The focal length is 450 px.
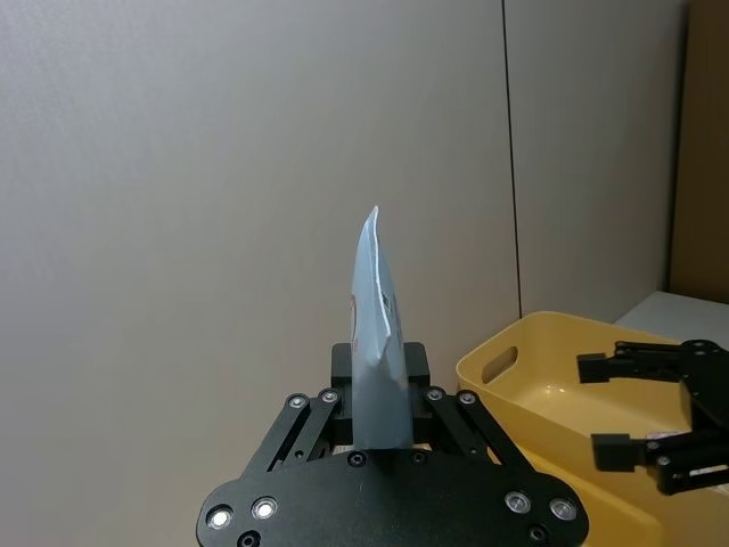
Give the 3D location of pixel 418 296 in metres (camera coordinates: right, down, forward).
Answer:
(0.061, 0.024, 0.499)

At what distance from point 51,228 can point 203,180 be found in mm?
104

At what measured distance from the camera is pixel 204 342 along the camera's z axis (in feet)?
1.20

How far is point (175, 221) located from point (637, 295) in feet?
2.73

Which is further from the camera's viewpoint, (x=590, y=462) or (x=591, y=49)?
(x=591, y=49)

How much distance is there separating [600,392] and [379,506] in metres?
0.60

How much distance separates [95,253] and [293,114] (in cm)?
18.5

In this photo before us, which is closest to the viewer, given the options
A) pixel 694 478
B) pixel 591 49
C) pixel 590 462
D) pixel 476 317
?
pixel 694 478

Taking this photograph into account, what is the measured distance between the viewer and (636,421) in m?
0.56

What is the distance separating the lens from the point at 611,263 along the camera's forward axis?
2.470ft

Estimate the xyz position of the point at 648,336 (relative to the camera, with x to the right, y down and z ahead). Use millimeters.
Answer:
(342, 74, 532)

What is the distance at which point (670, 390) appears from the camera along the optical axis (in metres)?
0.53

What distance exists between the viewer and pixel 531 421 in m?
0.45

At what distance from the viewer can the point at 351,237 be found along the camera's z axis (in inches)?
16.92

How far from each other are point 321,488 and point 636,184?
2.682 ft

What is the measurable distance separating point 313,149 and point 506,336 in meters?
0.37

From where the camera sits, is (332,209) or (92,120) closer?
(92,120)

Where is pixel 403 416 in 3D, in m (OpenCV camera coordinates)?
(0.013, 0.045, 0.142)

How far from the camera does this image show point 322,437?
14.2 cm

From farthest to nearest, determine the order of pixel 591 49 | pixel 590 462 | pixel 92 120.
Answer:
pixel 591 49, pixel 590 462, pixel 92 120

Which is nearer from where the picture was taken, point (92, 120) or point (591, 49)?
point (92, 120)

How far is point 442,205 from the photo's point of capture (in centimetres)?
49.3

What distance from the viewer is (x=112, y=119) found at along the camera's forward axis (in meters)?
0.30
